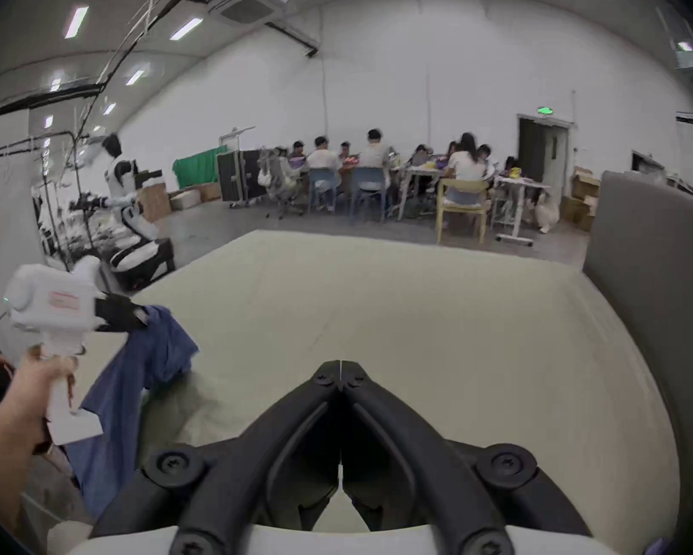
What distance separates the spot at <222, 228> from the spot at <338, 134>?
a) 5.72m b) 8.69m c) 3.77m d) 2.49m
c
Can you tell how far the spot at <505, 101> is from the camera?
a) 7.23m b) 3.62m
b
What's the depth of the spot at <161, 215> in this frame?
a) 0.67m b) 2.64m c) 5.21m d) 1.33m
c
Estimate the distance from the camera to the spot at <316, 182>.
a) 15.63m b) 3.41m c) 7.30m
b
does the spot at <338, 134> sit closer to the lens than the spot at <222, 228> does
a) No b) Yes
a
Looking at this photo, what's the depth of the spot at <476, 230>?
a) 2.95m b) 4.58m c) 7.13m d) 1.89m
a
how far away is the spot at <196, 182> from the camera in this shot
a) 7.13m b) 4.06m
a
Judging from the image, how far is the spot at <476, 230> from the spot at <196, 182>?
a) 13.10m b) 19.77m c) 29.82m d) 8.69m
d
